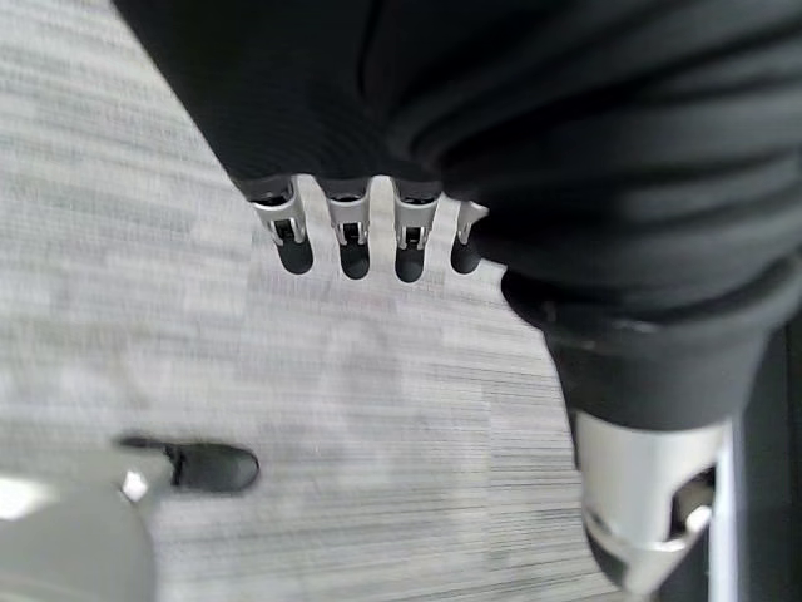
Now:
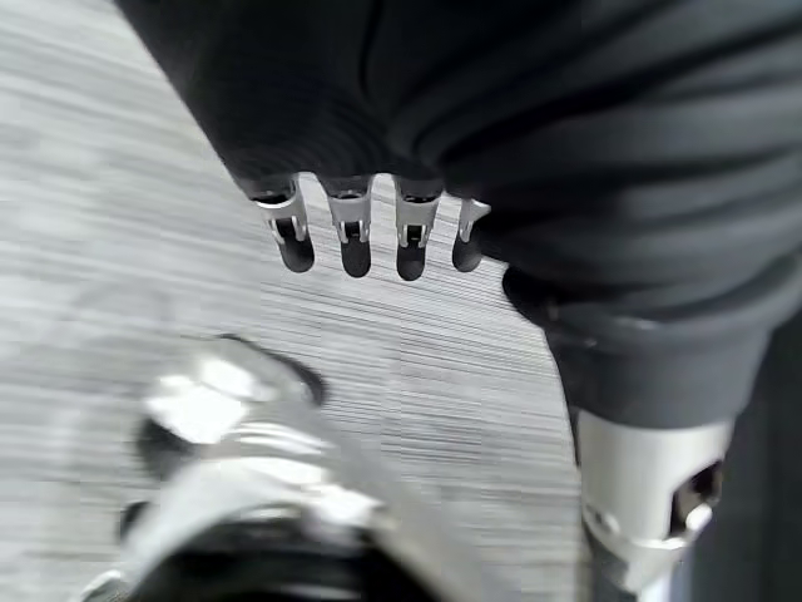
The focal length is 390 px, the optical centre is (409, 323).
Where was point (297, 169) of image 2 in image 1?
on the gripper
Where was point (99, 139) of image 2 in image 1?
[241, 230]
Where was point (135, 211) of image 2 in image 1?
[279, 294]
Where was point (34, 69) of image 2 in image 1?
[172, 165]
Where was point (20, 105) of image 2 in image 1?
[165, 203]
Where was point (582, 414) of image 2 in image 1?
on the gripper
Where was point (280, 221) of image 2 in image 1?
on the gripper
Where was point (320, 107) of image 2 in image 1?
on the gripper
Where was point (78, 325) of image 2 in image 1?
[242, 406]
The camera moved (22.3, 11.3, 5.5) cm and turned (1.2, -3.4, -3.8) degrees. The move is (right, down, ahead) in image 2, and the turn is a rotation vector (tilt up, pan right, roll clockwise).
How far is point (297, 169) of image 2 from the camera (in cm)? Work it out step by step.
In image 1: it moves with the camera, so can't triangulate
Depth by eye ≈ 9.7 cm
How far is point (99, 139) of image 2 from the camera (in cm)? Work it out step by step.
In image 1: (241, 230)
Lens distortion: small
With the camera's turn undone = (241, 230) rotated by (-1.2, 3.4, 3.8) degrees = (275, 231)
Parallax in x = 275 − 99 = 176 px
Pixels from centre = 275 − 409 = -134 px
Depth = (focal length × move right − pixels from centre × move ahead) / parallax = (390 × 22.3 − (-134) × 5.5) / 176 = (8697 − (-737)) / 176 = 9434 / 176 = 53.6 cm
